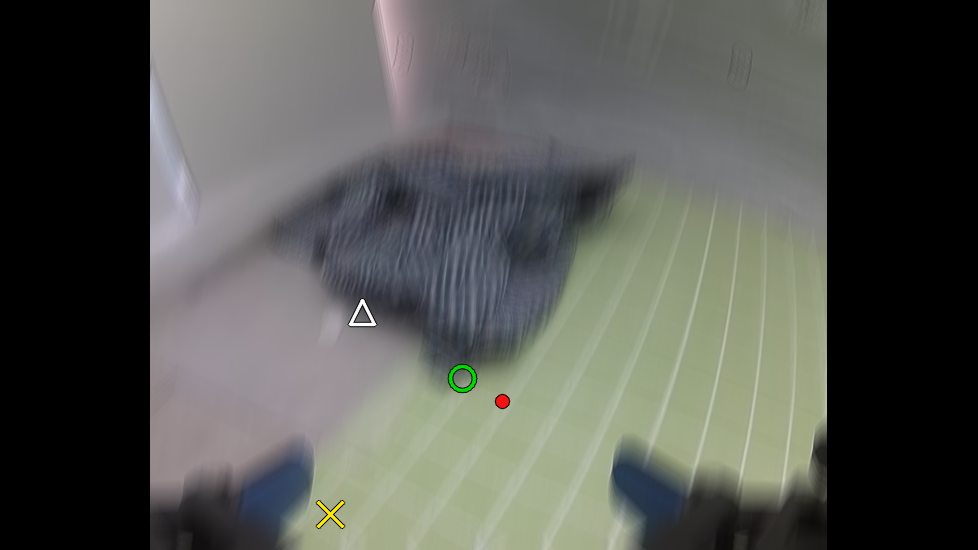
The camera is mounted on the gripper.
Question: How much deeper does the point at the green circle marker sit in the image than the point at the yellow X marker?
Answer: About 9.8cm.

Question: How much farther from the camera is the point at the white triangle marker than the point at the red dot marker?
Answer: About 9.0cm.

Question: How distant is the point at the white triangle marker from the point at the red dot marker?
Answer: About 17.1cm.

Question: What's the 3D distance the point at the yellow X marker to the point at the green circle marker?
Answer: About 15.0cm.

